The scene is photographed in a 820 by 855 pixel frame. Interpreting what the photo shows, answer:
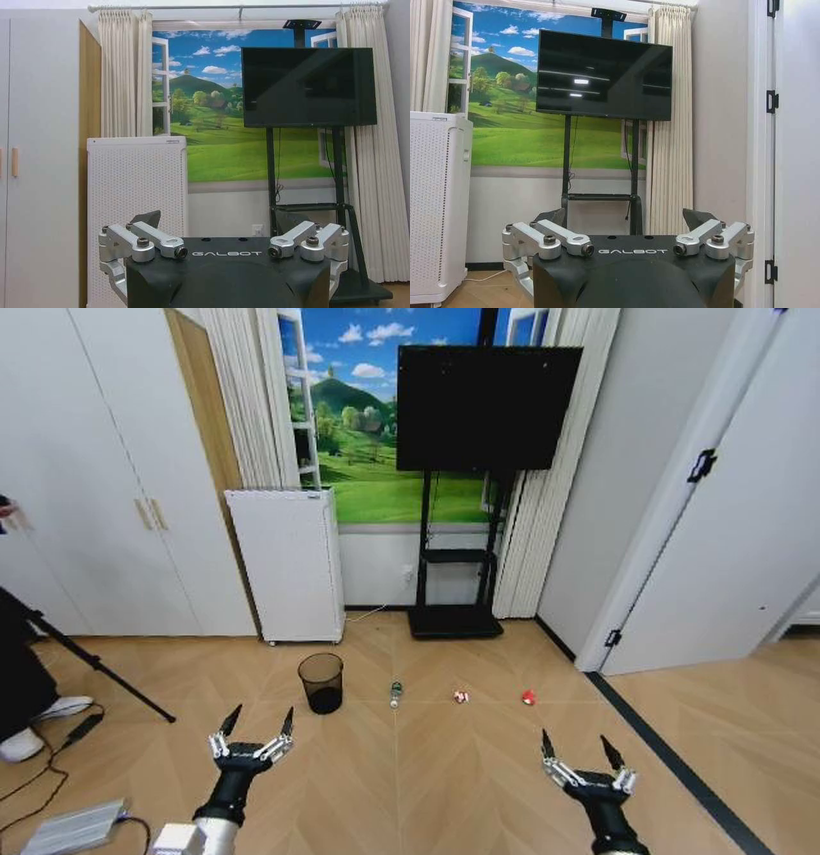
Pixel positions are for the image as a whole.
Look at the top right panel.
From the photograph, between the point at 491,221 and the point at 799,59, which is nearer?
the point at 799,59

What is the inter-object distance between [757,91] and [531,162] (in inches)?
61.59

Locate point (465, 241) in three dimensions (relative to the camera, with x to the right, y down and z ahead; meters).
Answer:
(-0.934, 0.544, 1.583)

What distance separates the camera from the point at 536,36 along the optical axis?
193.9 cm

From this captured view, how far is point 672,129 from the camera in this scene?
1.94 meters

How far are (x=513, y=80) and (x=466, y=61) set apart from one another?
36.0 cm

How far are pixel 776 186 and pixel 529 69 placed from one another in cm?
182.6

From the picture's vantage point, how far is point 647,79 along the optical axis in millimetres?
1808

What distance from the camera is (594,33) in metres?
2.01

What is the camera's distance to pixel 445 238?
133.6cm

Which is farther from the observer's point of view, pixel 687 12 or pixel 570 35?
pixel 687 12

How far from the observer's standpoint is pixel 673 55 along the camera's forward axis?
195.8 cm

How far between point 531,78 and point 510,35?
14.12 inches

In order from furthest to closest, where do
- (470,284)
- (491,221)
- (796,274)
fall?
(491,221)
(470,284)
(796,274)

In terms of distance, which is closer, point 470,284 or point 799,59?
point 799,59

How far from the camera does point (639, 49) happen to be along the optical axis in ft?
5.89

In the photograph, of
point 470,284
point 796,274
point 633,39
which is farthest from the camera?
point 633,39

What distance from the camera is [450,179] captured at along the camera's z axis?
1.35m

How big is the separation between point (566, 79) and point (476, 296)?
147.0cm

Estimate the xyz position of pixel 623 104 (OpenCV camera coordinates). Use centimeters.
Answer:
(7.7, -36.2, 177.7)

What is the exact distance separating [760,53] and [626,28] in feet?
3.58

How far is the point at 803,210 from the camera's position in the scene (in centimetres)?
131.8

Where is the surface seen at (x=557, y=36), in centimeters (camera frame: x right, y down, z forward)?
(-36.8, -80.5, 168.4)
